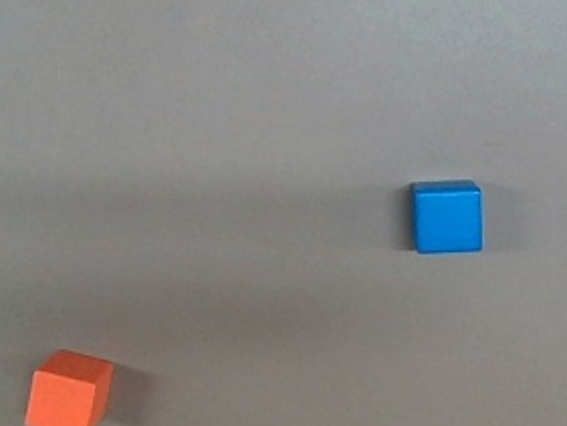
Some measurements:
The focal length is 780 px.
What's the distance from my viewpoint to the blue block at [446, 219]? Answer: 58.0 cm
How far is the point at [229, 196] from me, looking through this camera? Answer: 64.7 cm
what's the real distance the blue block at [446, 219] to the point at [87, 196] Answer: 29.3 cm
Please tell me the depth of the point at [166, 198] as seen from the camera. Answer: 65.3 cm
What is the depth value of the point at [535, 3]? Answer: 59.3 cm
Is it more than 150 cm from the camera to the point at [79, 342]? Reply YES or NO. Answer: NO
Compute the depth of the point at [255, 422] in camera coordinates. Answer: 67.8 cm
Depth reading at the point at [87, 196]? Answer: 66.0 cm
